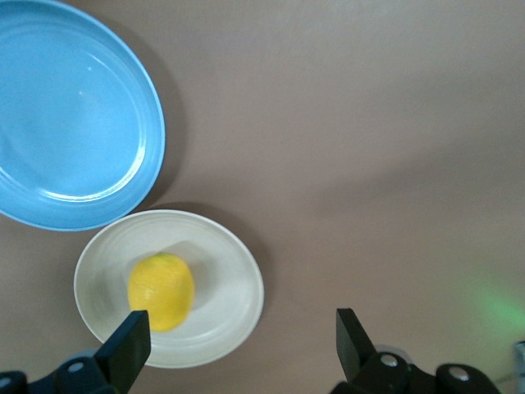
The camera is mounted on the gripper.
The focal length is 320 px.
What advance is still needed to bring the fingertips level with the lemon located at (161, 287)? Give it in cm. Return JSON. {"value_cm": 13.1}
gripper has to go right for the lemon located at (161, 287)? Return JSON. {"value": false}
